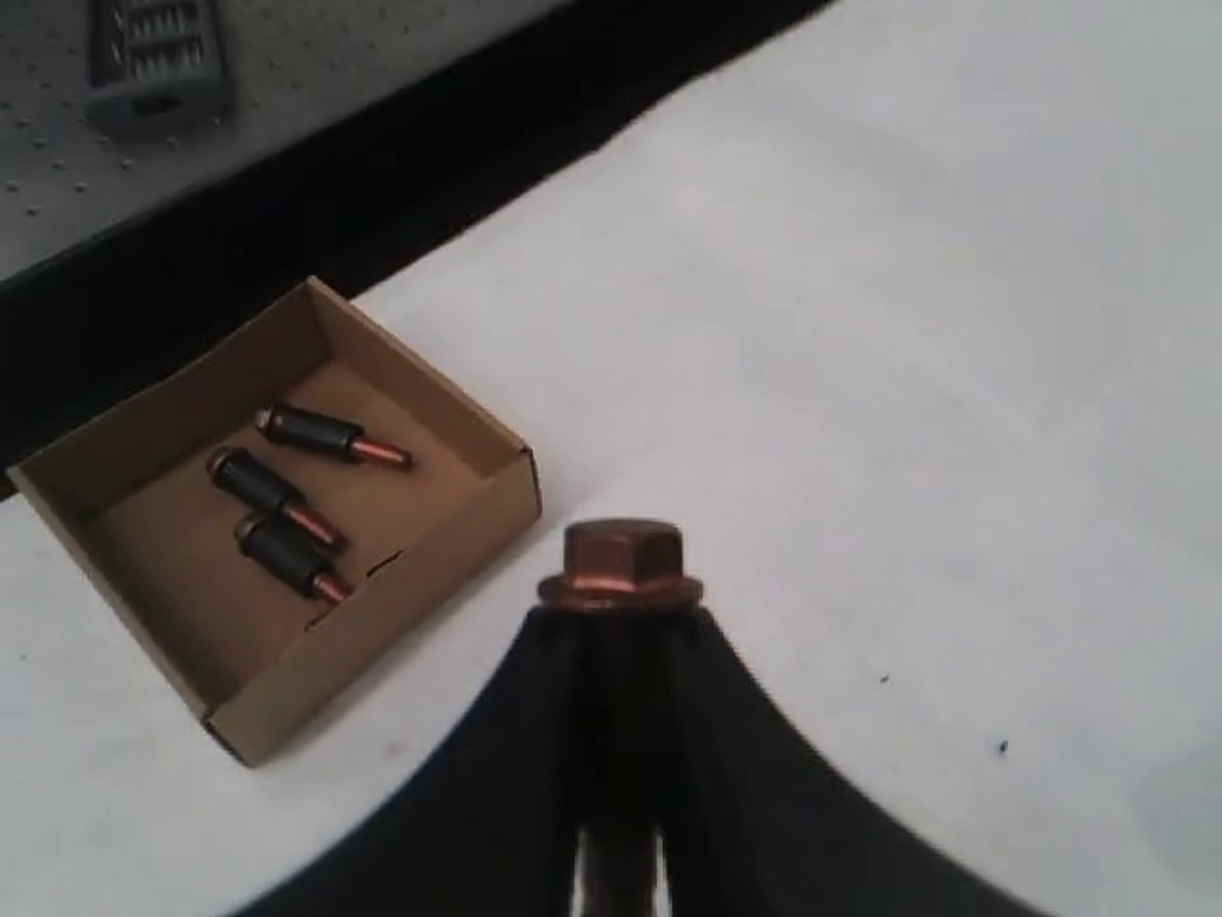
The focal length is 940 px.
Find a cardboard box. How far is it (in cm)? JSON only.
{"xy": [149, 533], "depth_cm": 36.7}
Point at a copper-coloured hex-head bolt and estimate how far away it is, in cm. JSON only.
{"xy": [621, 562], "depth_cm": 10.8}
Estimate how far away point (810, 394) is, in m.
0.390
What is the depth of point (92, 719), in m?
0.334
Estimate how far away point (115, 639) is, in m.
0.349
